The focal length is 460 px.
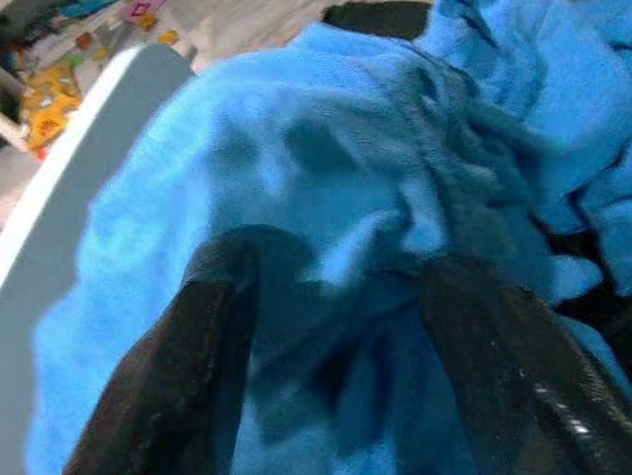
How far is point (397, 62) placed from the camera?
0.128 metres

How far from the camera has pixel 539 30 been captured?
20.8 centimetres

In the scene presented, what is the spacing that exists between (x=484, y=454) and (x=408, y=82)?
93 mm

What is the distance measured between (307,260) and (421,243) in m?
0.028

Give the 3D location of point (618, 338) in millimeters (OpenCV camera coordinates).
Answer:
(121, 40, 180)

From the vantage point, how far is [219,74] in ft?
0.390

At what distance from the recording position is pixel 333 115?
107 mm

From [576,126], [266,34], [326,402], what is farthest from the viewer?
[266,34]

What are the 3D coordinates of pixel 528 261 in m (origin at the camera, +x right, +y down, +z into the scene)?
(0.076, 0.009, 0.161)

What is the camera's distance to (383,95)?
0.117m

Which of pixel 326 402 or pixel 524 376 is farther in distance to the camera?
pixel 326 402

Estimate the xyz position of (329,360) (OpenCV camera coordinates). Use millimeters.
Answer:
(3, 30, 111)

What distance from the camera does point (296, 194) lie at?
0.108m

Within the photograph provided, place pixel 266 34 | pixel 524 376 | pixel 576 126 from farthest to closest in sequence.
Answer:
1. pixel 266 34
2. pixel 576 126
3. pixel 524 376

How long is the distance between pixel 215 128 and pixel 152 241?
0.116 ft

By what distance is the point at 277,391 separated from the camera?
0.107 metres

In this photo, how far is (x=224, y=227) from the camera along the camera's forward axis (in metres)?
0.105

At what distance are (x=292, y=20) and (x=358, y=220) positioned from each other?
1339 millimetres

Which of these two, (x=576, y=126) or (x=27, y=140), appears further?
(x=27, y=140)

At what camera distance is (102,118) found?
1.042 ft

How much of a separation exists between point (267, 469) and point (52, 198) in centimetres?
24.6

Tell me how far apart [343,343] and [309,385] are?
1.3 cm
